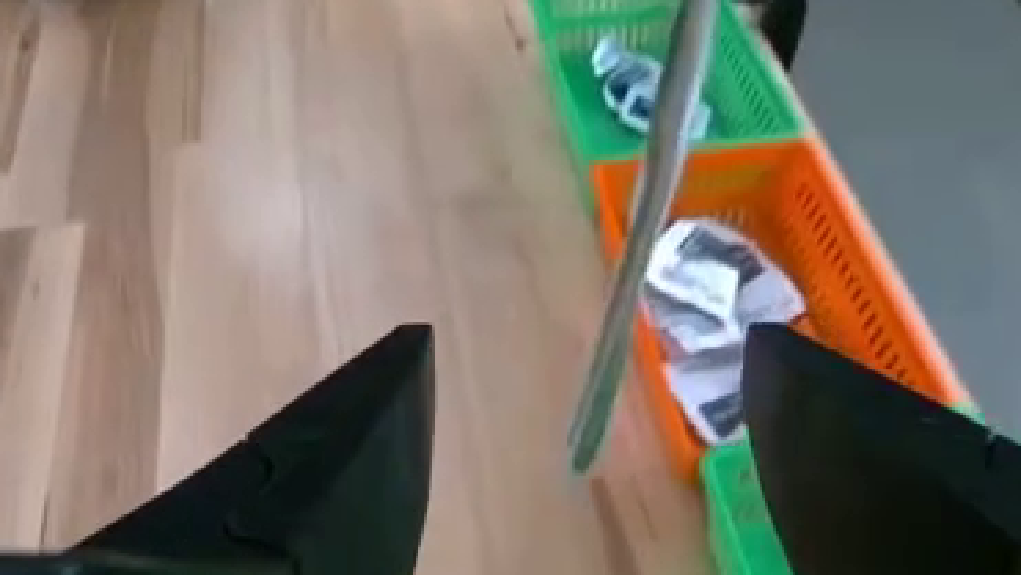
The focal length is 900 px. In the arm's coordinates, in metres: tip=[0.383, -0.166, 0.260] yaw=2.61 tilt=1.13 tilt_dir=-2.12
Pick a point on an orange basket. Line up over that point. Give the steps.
Orange basket: pixel (766, 188)
Going straight down, the gripper lands: below the image
Offset right in the image ≈ 0.121 m
Offset up in the image ≈ 0.256 m
Image right, in the arm's axes = (cos(yaw), sin(yaw)) = (cos(2.61), sin(2.61)) = (-0.862, 0.507)
Image up, in the arm's axes = (-sin(yaw), cos(yaw)) = (-0.507, -0.862)
Move = offset right × image right + offset up × image up = 0.121 × (-0.862, 0.507) + 0.256 × (-0.507, -0.862) = (-0.234, -0.159) m
Goal = tip + move = (0.383, -0.166) + (-0.234, -0.159) = (0.149, -0.325) m
Distance to move = √((-0.234)² + (-0.159)²) = 0.283 m
Lined up to begin with (within 0.02 m)? 0.283 ≥ 0.02, so no
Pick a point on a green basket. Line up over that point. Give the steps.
Green basket: pixel (615, 1)
Going straight down, the gripper lands: below the image
Offset right in the image ≈ 0.053 m
Offset up in the image ≈ 0.395 m
Image right, in the arm's axes = (cos(yaw), sin(yaw)) = (cos(2.61), sin(2.61)) = (-0.862, 0.507)
Image up, in the arm's axes = (-sin(yaw), cos(yaw)) = (-0.507, -0.862)
Move = offset right × image right + offset up × image up = 0.053 × (-0.862, 0.507) + 0.395 × (-0.507, -0.862) = (-0.246, -0.314) m
Goal = tip + move = (0.383, -0.166) + (-0.246, -0.314) = (0.137, -0.480) m
Distance to move = √((-0.246)² + (-0.314)²) = 0.399 m
Lined up to begin with (within 0.02 m)? 0.399 ≥ 0.02, so no
